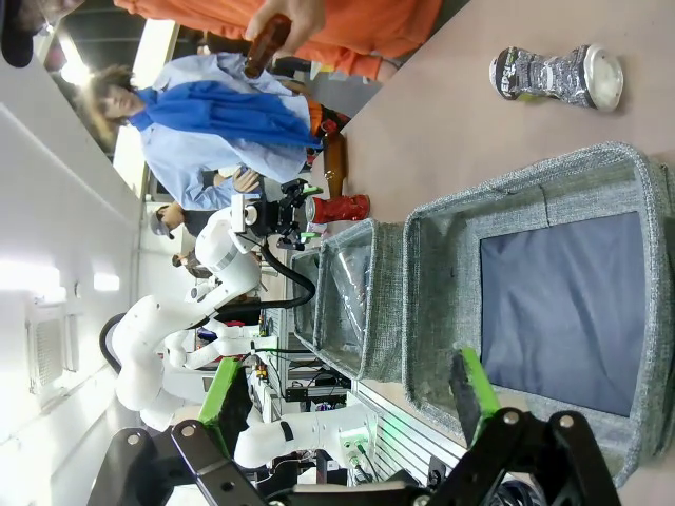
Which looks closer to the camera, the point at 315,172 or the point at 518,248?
the point at 518,248

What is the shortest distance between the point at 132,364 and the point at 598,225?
0.823 m

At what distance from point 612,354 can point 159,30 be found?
6.535 metres

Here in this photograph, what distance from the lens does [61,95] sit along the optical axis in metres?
2.300

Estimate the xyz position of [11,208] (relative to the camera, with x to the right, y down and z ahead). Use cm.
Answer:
(-212.6, -33.7, 181.6)

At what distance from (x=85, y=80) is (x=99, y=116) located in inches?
6.04

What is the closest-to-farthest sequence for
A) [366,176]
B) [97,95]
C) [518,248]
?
[518,248]
[366,176]
[97,95]

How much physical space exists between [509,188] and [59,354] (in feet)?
11.035

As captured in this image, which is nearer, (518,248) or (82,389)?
(518,248)

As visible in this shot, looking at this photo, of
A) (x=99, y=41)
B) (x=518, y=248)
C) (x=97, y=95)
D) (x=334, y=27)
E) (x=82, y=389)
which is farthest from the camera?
(x=99, y=41)

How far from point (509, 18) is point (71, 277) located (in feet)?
11.920

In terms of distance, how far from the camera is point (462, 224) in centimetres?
41.7

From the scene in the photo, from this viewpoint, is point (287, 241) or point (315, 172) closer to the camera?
point (287, 241)

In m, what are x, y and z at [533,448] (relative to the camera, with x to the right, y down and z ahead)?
(0.054, 0.052, 0.087)

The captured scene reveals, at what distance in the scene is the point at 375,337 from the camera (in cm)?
46.7

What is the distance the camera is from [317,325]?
0.739 meters

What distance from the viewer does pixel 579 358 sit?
0.274 m

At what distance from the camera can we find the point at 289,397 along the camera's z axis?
2307 millimetres

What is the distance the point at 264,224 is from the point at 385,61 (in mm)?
436

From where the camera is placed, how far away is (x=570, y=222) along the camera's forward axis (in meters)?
0.290

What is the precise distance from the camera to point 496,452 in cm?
8.2

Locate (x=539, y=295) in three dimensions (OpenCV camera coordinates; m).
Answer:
(0.190, 0.034, 0.325)

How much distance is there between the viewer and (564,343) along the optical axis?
0.291m
